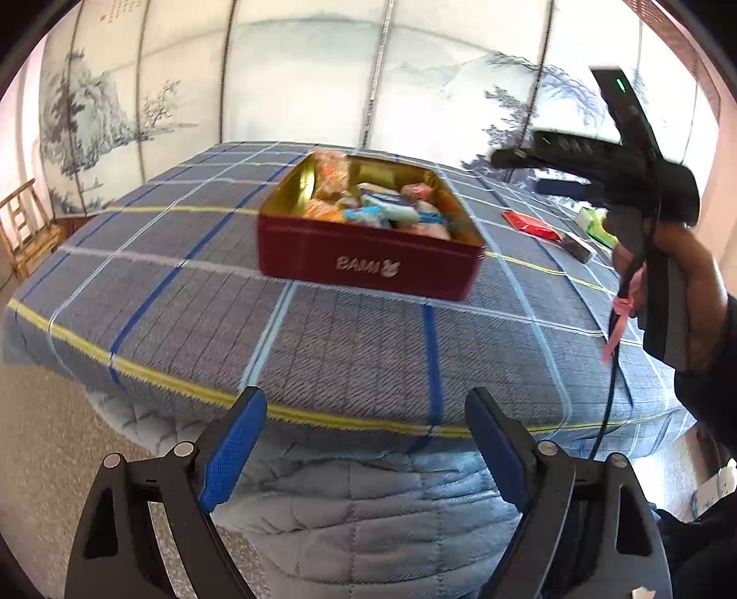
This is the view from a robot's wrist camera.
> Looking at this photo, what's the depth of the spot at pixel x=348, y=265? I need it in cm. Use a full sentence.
The distance between the lens and the spot at pixel x=348, y=265 is 20.4 centimeters.
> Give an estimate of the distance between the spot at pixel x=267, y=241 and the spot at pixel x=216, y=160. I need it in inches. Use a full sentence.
The 3D distance between the spot at pixel x=267, y=241 and the spot at pixel x=216, y=160 comes to 17.9 inches.
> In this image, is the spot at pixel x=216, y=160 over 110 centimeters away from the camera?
No
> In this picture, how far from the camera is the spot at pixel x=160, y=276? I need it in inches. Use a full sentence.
The range from the camera to the spot at pixel x=160, y=276 is 7.5 inches.
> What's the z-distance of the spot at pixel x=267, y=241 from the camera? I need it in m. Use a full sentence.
The depth of the spot at pixel x=267, y=241 is 0.190 meters.
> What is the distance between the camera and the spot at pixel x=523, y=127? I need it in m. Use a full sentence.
The distance between the lens and the spot at pixel x=523, y=127 is 0.674 meters.
